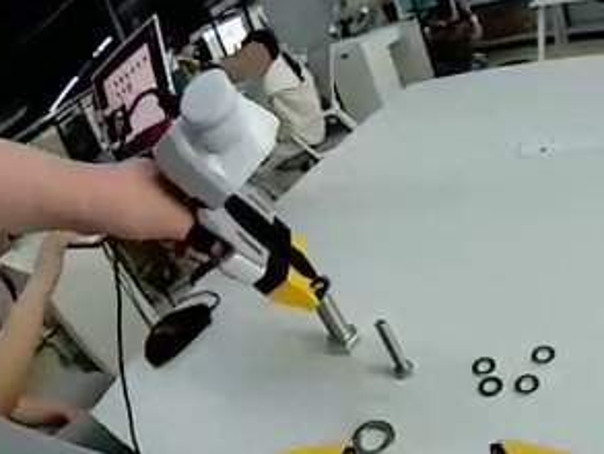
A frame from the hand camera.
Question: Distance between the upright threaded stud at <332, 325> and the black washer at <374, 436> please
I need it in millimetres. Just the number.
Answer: 124

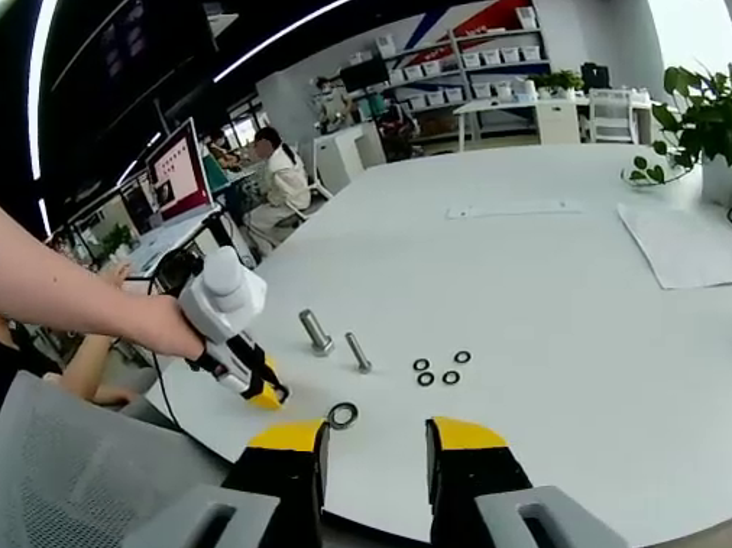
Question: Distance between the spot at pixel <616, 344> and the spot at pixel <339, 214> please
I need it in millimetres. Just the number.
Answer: 781

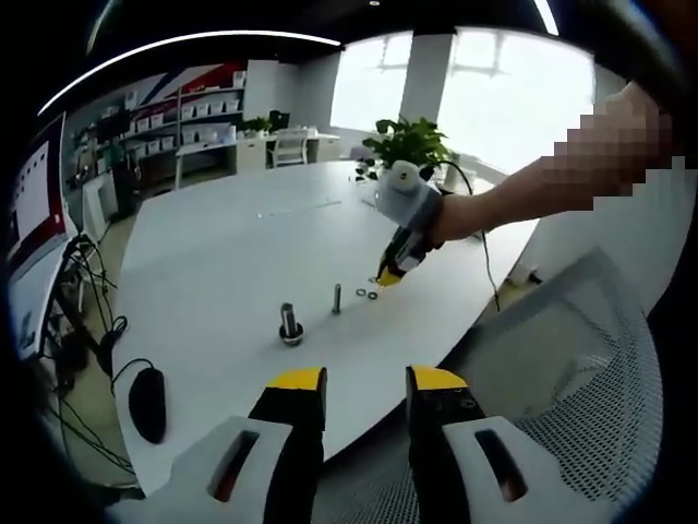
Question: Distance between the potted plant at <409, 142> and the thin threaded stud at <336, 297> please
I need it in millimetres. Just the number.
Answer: 834

